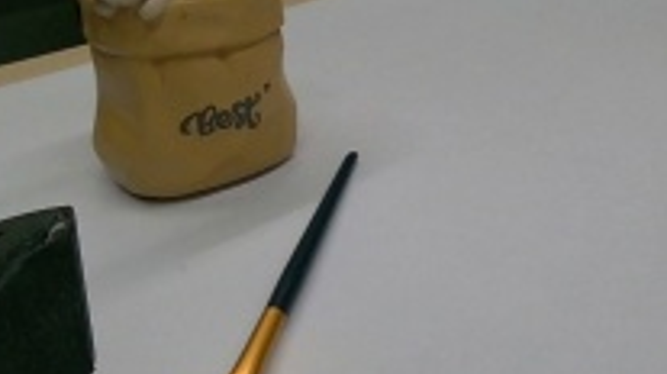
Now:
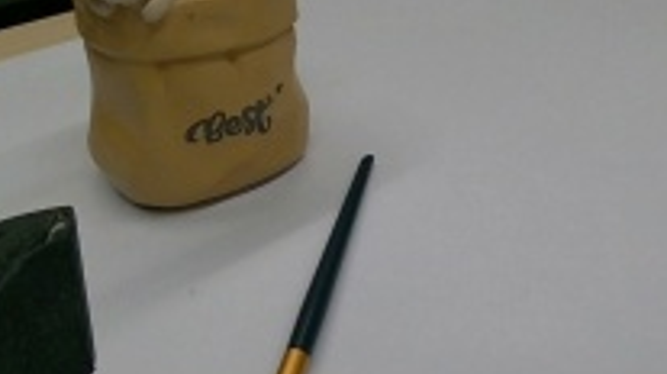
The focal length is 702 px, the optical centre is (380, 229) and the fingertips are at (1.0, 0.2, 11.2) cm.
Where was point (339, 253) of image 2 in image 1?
[320, 232]
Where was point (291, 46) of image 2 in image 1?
[278, 49]
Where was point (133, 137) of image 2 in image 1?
[132, 128]
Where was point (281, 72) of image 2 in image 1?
[269, 72]
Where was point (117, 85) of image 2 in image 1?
[118, 80]
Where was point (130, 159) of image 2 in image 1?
[129, 150]
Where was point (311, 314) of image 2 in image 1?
[290, 280]
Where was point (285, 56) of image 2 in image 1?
[272, 58]
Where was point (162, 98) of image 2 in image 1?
[159, 92]
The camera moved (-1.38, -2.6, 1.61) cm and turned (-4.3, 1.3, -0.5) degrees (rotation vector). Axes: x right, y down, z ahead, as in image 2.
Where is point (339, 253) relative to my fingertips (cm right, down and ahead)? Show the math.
Same point in image 1: (320, 232)
Lens distortion: small
With the camera's turn undone = (320, 232) rotated by (4.3, -1.3, 0.5) degrees = (304, 179)
Parallax in y = 179 - 253 = -74 px
Pixels from centre = 179 - 229 = -50 px
Depth = (focal length * move down - pixels from centre * move ahead) / parallax = (702 * (-2.6) - (-50) * 1.61) / (-74) = (-1825.2 - (-80.5)) / (-74) = -1744.7 / (-74) = 23.6 cm
Right of the camera = (x - centre x) * depth / focal length = (339 - 380) * 23.6 / 702 = -1.4 cm
Down from the camera = (y - centre y) * depth / focal length = (253 - 229) * 23.6 / 702 = 0.8 cm
Offset = (right, down, depth) - fingertips = (-1.4, 0.8, 23.6) - (1.0, 0.2, 11.2) = (-2.4, 0.6, 12.4) cm
If I closed now, would that point be between the fingertips? no
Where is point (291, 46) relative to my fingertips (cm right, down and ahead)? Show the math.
Same point in image 1: (278, 49)
Lens distortion: small
With the camera's turn undone = (278, 49) rotated by (4.3, -1.3, 0.5) degrees = (261, -10)
Parallax in y = -10 - 46 = -56 px
Pixels from centre = -10 - 229 = -239 px
Depth = (focal length * move down - pixels from centre * move ahead) / parallax = (702 * (-2.6) - (-239) * 1.61) / (-56) = (-1825.2 - (-384.79)) / (-56) = -1440.41 / (-56) = 25.7 cm
Right of the camera = (x - centre x) * depth / focal length = (291 - 380) * 25.7 / 702 = -3.3 cm
Down from the camera = (y - centre y) * depth / focal length = (46 - 229) * 25.7 / 702 = -6.7 cm
Offset = (right, down, depth) - fingertips = (-3.3, -6.7, 25.7) - (1.0, 0.2, 11.2) = (-4.3, -6.9, 14.5) cm
If I closed now, would that point be between the fingertips? no
